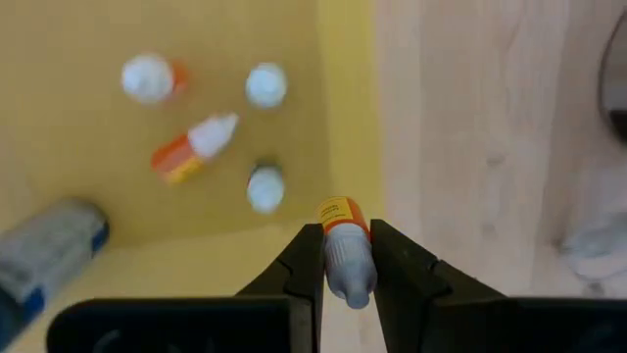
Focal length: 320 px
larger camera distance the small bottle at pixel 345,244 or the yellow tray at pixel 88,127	The yellow tray.
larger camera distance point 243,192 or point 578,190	Point 578,190.
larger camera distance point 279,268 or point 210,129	Point 210,129.
